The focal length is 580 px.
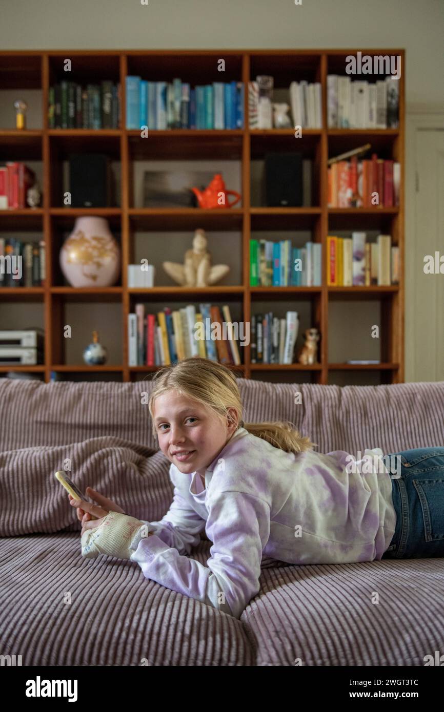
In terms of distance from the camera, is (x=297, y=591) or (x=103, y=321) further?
(x=103, y=321)

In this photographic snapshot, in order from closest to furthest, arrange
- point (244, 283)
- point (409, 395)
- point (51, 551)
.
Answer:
point (51, 551) → point (409, 395) → point (244, 283)

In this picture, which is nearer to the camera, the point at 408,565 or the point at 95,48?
the point at 408,565

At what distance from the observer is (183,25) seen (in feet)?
9.71

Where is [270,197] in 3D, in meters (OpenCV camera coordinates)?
(0.23, -0.74, 2.70)

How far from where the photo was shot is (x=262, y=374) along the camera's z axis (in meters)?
2.90

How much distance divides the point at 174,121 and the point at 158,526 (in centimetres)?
206

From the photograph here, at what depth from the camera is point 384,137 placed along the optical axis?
106 inches

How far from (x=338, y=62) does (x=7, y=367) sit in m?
2.11

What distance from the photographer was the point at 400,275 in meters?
2.67

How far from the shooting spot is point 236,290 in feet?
8.71

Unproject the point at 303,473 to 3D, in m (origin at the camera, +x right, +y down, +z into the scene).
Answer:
(0.16, 0.23, 1.11)

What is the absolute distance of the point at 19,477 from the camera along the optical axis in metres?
1.32

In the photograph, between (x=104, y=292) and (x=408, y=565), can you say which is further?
(x=104, y=292)

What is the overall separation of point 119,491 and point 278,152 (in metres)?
2.02

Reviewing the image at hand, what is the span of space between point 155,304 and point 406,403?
172 cm

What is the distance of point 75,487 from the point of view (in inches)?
48.5

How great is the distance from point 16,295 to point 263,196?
1.31m

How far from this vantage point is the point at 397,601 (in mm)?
899

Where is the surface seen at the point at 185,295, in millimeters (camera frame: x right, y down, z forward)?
(-182, -302, 2861)

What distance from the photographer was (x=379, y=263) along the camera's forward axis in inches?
107

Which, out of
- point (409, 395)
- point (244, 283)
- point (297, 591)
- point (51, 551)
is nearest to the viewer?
point (297, 591)

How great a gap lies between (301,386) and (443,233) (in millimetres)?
1891
